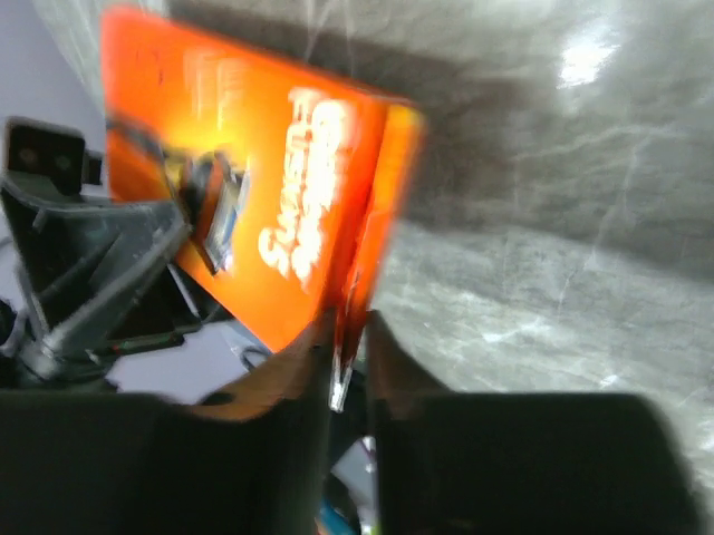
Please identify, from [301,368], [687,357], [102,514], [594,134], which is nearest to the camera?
[102,514]

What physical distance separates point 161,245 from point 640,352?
18.4cm

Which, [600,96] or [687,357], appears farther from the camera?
[687,357]

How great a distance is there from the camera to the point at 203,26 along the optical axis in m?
0.217

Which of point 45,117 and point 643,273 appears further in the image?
point 45,117

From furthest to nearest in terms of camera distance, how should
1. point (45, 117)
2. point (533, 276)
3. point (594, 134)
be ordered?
point (45, 117)
point (533, 276)
point (594, 134)

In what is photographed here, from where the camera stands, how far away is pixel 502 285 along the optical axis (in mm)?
179

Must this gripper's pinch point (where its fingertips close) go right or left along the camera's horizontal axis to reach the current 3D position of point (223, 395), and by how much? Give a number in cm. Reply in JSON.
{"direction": "left", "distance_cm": 1.9}

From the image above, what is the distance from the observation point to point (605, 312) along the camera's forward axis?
15.2 cm

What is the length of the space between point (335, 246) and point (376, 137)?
0.036 meters

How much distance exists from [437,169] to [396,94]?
32 mm

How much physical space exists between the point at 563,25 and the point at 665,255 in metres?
0.070

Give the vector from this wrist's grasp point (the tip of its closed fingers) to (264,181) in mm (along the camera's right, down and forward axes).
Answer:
(-30, -48, 5)

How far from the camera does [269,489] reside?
0.059 metres

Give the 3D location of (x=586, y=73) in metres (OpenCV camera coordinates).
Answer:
(0.056, -0.049, 0.111)

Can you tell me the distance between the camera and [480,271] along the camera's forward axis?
0.184 meters

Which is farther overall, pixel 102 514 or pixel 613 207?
pixel 613 207

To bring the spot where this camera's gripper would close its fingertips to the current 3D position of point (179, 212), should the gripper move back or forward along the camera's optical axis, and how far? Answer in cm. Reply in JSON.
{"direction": "forward", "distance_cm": 2.3}

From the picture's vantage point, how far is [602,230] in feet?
0.439

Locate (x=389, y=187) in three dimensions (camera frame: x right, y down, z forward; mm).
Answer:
(7, -23, 131)

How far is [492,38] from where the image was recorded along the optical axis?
4.80 inches

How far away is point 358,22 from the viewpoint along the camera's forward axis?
0.151m

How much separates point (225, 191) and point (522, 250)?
0.379ft

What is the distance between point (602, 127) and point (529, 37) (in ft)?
0.102

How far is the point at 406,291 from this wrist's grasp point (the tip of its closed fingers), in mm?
88

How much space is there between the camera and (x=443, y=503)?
0.029 metres

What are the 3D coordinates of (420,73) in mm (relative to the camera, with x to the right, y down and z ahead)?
(18, -64, 146)
